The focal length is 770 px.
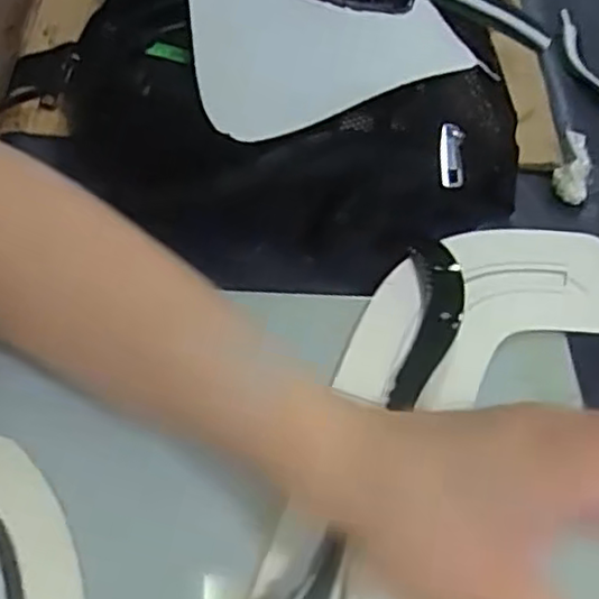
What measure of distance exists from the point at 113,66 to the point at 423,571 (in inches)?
12.30

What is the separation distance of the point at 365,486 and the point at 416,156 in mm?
245

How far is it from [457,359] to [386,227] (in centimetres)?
8.5

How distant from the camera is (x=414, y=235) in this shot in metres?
0.416

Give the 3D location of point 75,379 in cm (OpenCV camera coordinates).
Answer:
(-10.2, 3.6, 34.9)

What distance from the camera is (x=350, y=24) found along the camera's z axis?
1.295 feet

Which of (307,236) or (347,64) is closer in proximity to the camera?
(347,64)

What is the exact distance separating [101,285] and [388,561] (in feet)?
0.468

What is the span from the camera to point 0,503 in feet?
1.039

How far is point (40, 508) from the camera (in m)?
0.320

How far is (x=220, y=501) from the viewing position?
1.068ft

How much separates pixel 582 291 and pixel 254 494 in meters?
0.200

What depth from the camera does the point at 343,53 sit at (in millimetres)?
383

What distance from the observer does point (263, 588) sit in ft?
1.015

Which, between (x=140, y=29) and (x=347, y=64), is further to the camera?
(x=140, y=29)

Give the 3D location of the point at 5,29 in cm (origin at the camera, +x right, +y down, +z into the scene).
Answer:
(-62.3, -57.0, 154.4)

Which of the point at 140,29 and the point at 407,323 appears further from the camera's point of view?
the point at 140,29

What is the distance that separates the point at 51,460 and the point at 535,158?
1.100 ft

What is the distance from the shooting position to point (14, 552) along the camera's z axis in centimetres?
30.9

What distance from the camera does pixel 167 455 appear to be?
33.6 centimetres

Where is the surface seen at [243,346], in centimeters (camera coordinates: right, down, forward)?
(-2.0, 1.6, 27.1)
